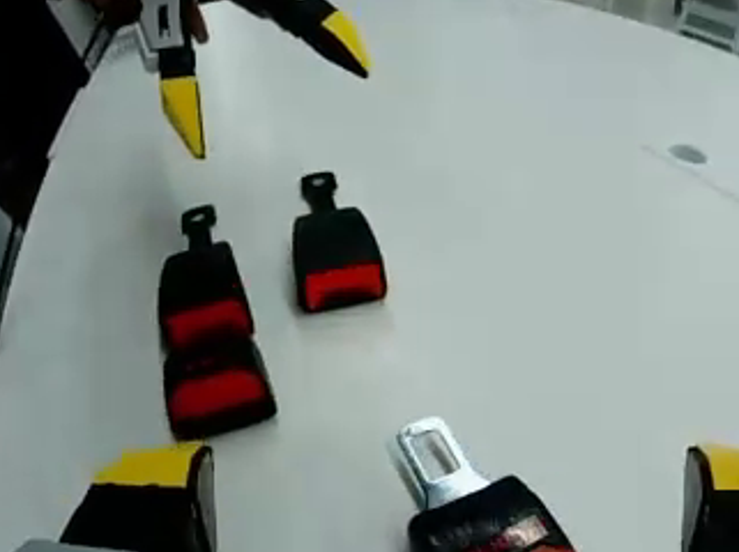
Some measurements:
- How far from the camera would you say the spot at column 316, row 187 is?
[1] 0.387 metres
[2] 0.180 metres
- [1] 0.387 metres
- Please tell me whether the spot at column 79, row 42 or the spot at column 514, row 532 is farther from the camera.
[1] the spot at column 79, row 42
[2] the spot at column 514, row 532
- [1] the spot at column 79, row 42
- What's the z-distance of the spot at column 235, row 302 from the camera?
[1] 0.085 metres
[2] 0.148 metres
[3] 0.049 metres
[4] 0.258 metres
- [4] 0.258 metres
- At what distance from the camera does the spot at column 316, row 60 appear?
[1] 1.256 metres
[2] 0.732 metres
[3] 2.153 metres
- [2] 0.732 metres
- Estimate depth: the spot at column 431, row 325.
[1] 0.269 metres
[2] 0.127 metres
[3] 0.185 metres
[4] 0.392 metres
- [1] 0.269 metres
- depth of the spot at column 235, row 422
[1] 0.216 metres
[2] 0.331 metres
- [1] 0.216 metres
